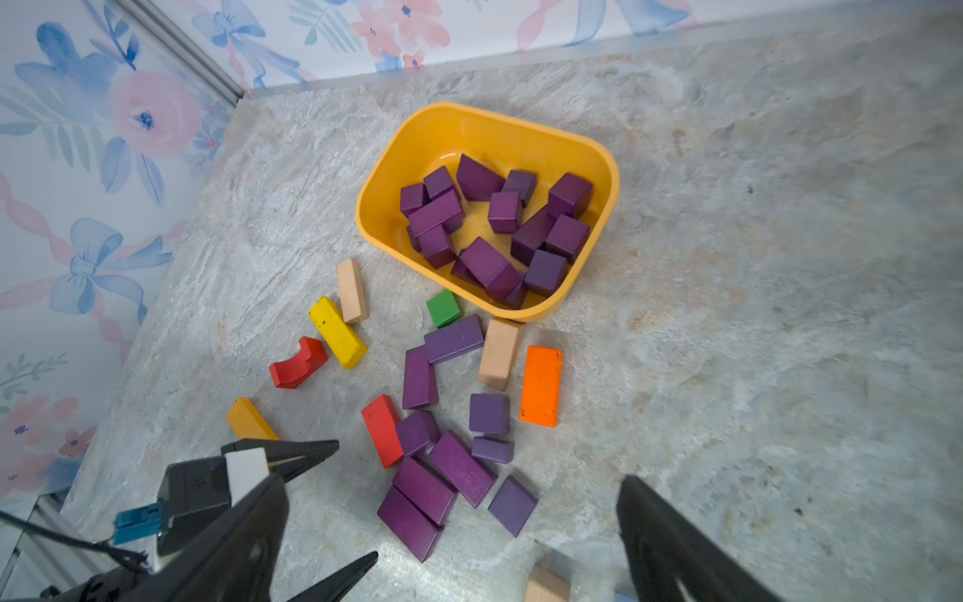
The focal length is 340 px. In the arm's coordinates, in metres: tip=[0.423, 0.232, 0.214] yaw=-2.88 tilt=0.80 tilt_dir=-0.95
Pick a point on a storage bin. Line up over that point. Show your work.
Storage bin: pixel (416, 140)
Spot straight below the gripper: (546, 434)
Gap right in the image ≈ -0.111 m
Gap up in the image ≈ 0.269 m
Image right, in the arm's axes = (cos(yaw), sin(yaw)) = (cos(-2.88), sin(-2.88)) = (-0.966, -0.259)
Image up, in the arm's axes = (-sin(yaw), cos(yaw)) = (0.259, -0.966)
Move = gap right × image right + gap up × image up = -0.111 × (-0.966, -0.259) + 0.269 × (0.259, -0.966) = (0.177, -0.231) m
New position = tip + move = (0.423, 0.232) + (0.177, -0.231) = (0.600, 0.001) m
Distance to move = √(0.177² + (-0.231)²) = 0.291 m
Already lined up (within 0.02 m)? 0.291 ≥ 0.02, so no
